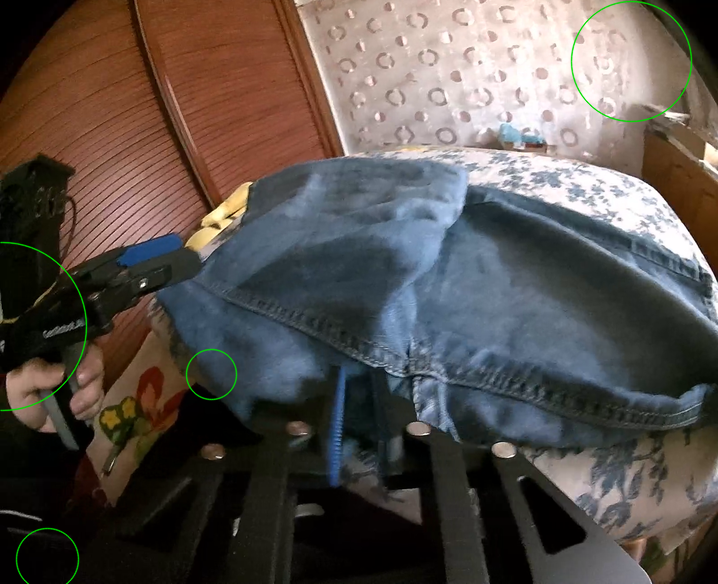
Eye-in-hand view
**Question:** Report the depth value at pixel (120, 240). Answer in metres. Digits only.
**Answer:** 0.587

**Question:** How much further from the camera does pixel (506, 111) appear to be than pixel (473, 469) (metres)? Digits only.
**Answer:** 1.350

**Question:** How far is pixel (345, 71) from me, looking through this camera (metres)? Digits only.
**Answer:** 1.660

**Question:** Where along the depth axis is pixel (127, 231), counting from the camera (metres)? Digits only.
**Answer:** 0.600

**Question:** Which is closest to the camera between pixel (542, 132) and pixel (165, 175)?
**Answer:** pixel (165, 175)

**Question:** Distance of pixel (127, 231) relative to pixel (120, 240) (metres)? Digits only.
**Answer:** 0.035

